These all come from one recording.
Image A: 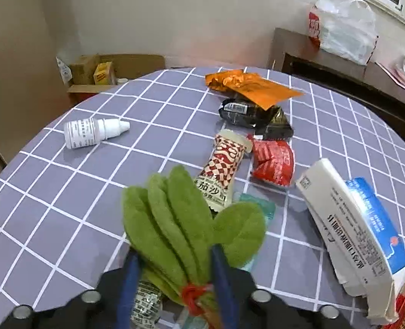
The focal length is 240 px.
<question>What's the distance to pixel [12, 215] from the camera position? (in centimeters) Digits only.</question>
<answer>14.0</answer>
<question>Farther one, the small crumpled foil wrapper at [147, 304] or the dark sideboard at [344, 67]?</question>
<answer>dark sideboard</answer>
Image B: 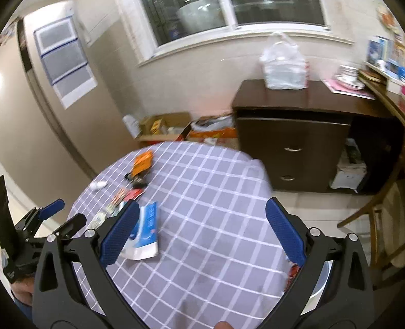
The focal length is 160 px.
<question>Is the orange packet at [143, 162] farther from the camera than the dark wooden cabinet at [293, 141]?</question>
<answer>No</answer>
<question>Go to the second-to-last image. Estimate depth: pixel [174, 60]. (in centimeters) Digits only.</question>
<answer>111.1</answer>
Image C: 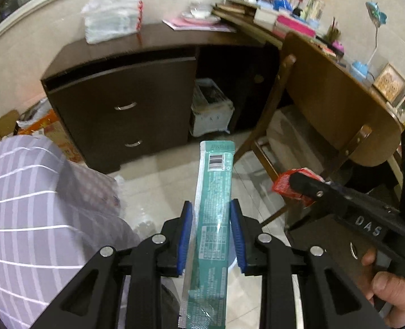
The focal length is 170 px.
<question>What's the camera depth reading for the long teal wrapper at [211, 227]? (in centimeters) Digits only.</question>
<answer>11.6</answer>
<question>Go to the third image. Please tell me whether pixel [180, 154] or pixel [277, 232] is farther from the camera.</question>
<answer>pixel [180, 154]</answer>
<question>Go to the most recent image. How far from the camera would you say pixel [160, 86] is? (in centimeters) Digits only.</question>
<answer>59.2</answer>
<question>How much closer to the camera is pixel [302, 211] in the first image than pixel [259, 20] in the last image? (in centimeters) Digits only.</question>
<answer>38.2</answer>
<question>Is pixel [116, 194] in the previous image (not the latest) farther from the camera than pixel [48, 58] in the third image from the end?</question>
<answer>No</answer>
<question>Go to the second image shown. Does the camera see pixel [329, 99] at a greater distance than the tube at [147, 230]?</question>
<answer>Yes</answer>
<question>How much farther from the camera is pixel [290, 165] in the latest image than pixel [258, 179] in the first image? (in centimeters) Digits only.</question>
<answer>37.4</answer>
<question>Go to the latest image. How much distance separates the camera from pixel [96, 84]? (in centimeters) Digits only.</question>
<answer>45.3</answer>
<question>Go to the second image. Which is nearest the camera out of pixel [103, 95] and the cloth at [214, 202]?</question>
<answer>cloth at [214, 202]</answer>
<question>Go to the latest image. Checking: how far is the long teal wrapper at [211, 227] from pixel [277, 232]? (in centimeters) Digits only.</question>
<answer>88.4</answer>
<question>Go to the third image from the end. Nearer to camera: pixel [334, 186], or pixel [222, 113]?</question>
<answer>pixel [334, 186]</answer>
